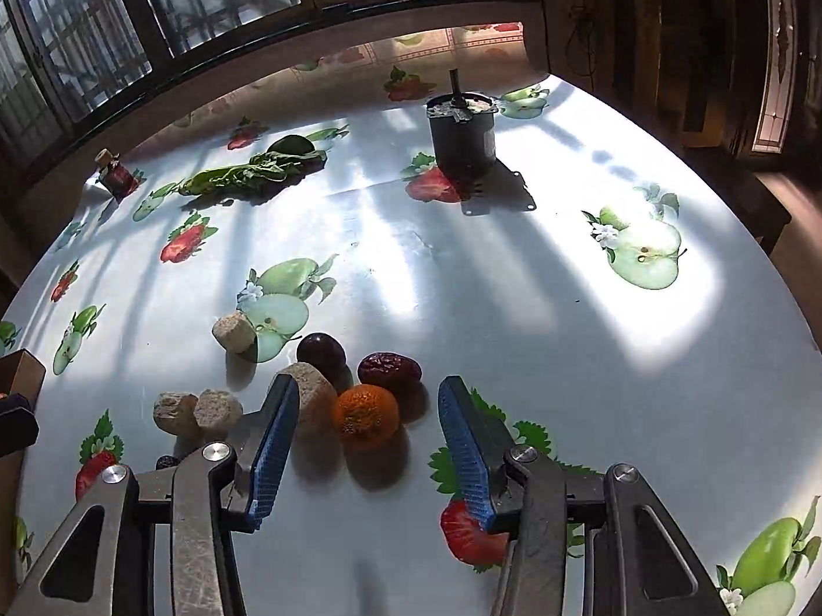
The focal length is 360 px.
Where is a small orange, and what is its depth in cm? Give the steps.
Pixel: (366, 415)
Endpoints: (336, 429), (397, 402)
Size in the image = sqrt((397 - 336)^2 + (429 - 402)^2) = 67 px
Physical size ≈ 3.0 cm
Distance from the camera = focal length * physical size / size in the image = 360 * 3.0 / 67 = 16.1 cm
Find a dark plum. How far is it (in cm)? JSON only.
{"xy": [321, 351], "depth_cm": 18.5}
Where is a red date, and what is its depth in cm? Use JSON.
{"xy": [391, 370], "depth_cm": 17.0}
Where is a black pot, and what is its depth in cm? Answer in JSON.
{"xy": [462, 135], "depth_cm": 26.8}
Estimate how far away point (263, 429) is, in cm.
8.1
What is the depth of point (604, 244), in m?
0.205
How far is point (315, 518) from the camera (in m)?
0.144
